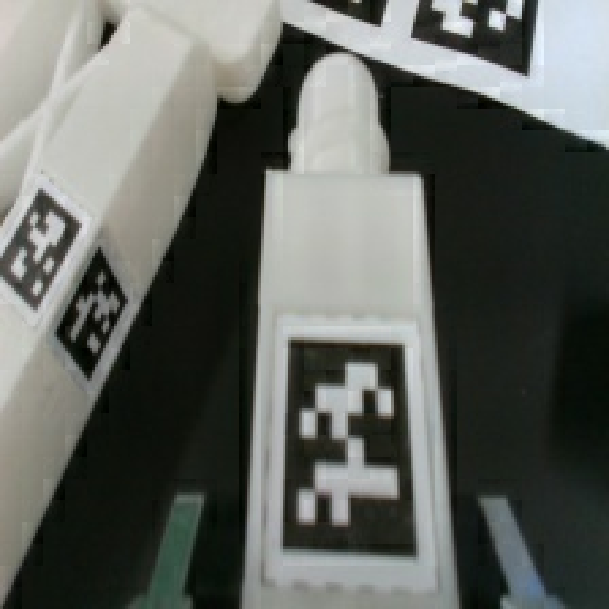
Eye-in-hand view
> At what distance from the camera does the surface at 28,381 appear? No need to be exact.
12cm
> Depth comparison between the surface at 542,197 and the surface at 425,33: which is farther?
The surface at 425,33
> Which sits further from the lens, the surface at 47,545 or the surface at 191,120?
The surface at 191,120
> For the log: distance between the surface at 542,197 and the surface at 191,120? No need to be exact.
13cm
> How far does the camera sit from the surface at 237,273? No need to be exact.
16cm
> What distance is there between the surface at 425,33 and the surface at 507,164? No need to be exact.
5cm
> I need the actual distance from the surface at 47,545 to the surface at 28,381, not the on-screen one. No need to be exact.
3cm
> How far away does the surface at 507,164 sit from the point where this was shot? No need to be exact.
16cm
